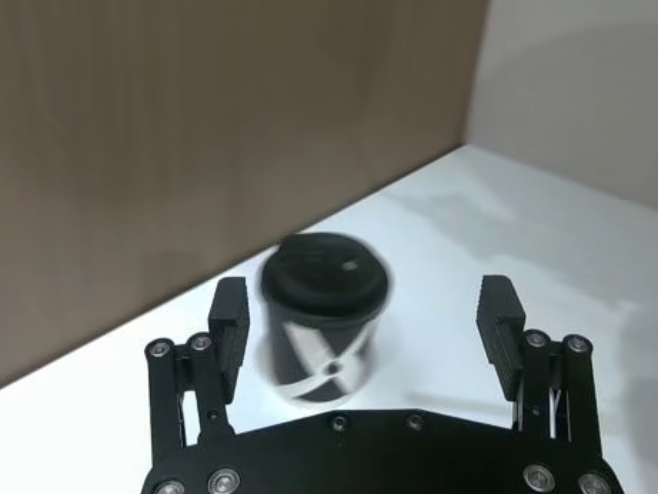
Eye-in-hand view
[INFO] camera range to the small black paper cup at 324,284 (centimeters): 35.6
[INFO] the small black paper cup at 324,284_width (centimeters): 7.0
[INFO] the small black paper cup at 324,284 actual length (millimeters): 119
